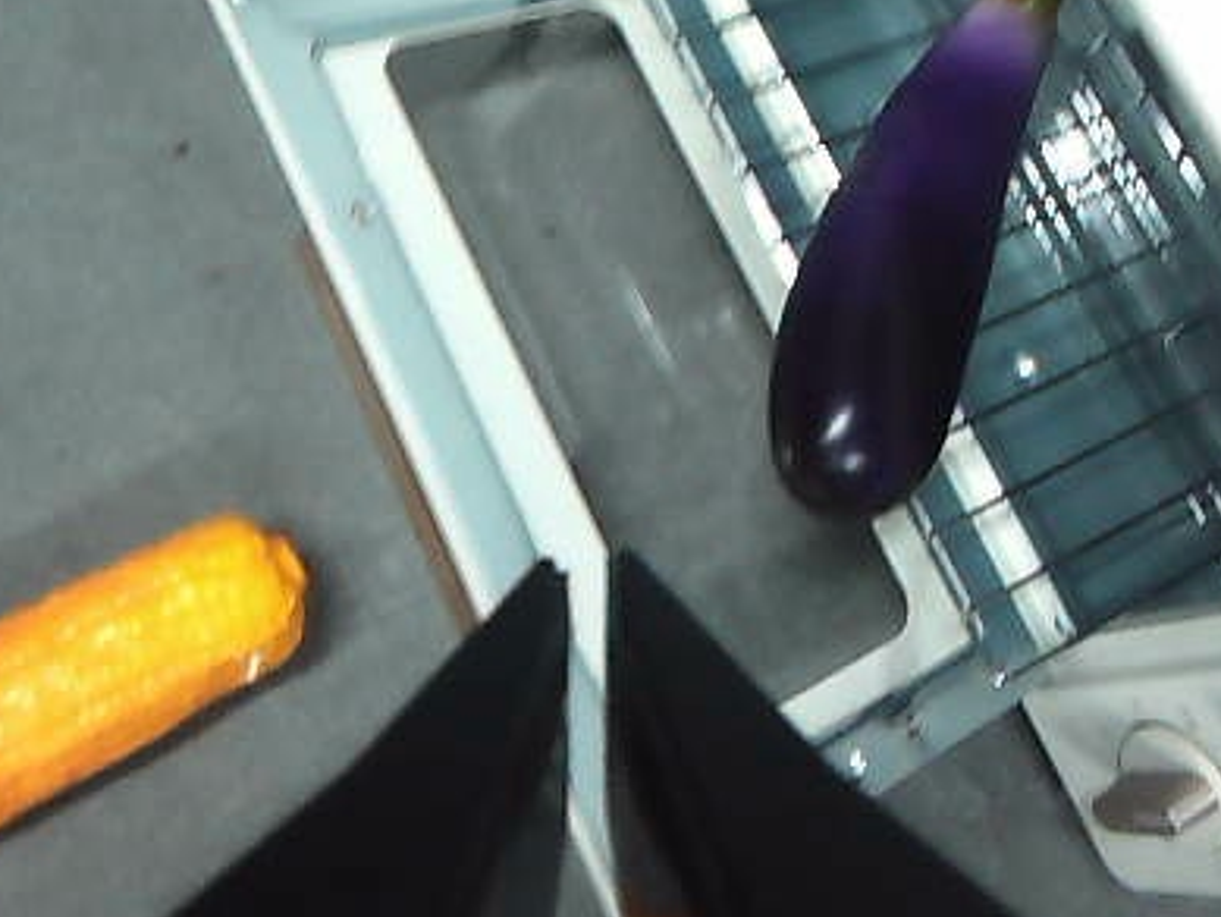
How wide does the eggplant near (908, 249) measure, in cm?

About 4.8 centimetres, judging by the image.

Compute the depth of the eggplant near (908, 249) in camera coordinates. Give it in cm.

38.1 centimetres, roughly.

